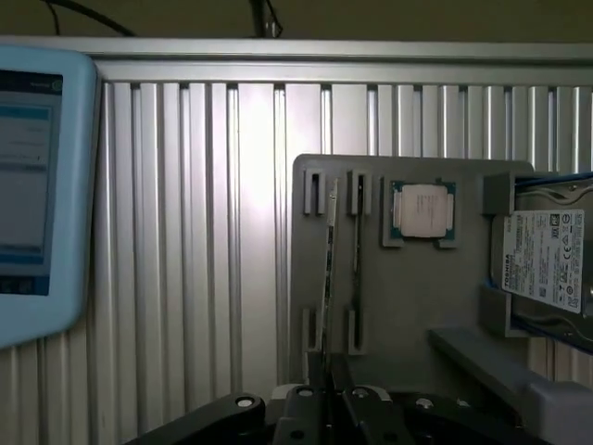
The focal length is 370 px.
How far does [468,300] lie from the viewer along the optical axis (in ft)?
1.014

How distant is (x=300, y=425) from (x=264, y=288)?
22.3cm

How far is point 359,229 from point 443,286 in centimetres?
8.7

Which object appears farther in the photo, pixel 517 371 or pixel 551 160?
pixel 551 160

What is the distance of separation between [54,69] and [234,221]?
17.5 centimetres

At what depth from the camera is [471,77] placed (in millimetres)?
316

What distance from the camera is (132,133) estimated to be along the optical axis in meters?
0.305

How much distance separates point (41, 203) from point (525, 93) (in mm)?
408

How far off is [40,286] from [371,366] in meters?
0.265

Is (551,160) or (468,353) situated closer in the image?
(468,353)

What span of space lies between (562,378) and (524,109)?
0.243 meters

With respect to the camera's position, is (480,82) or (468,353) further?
(480,82)

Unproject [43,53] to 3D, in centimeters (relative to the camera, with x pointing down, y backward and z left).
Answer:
(-12.8, -26.6, 18.7)

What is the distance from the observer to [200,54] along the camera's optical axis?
0.994 ft

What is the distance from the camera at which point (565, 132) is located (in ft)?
1.056

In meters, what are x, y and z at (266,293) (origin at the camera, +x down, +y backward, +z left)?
(0.057, -0.311, 0.025)

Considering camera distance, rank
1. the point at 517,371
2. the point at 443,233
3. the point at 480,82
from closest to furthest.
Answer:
the point at 517,371 → the point at 443,233 → the point at 480,82

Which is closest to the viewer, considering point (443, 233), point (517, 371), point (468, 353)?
point (517, 371)

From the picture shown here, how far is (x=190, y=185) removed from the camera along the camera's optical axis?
0.307 meters

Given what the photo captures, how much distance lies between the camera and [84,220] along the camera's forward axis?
0.892 feet

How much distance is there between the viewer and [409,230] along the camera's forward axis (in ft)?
0.961

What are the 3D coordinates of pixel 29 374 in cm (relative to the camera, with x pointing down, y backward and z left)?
(12.3, -30.2, 22.3)

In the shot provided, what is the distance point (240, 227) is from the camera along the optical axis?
30.9 centimetres
